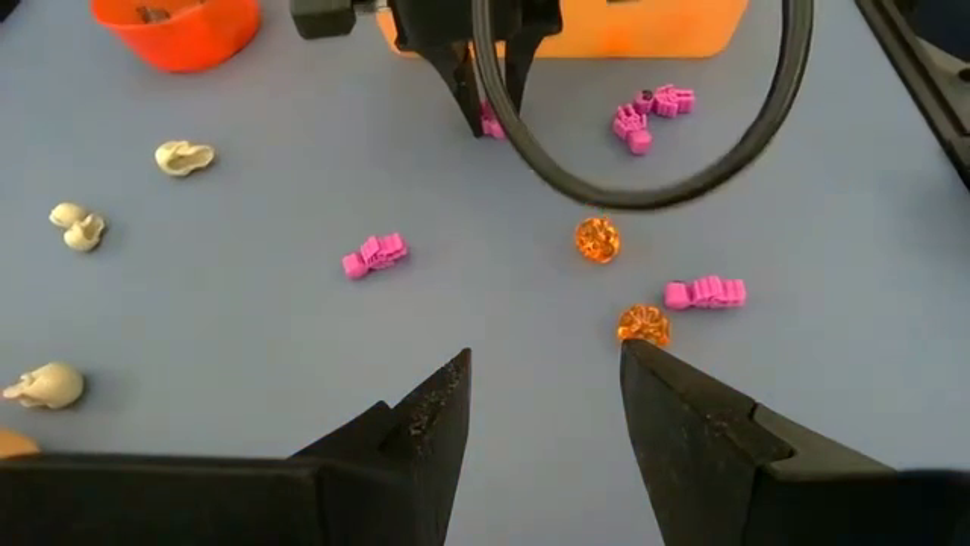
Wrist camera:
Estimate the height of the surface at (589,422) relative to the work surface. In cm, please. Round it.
Its height is 0cm.
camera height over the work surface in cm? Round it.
It's 22cm up.
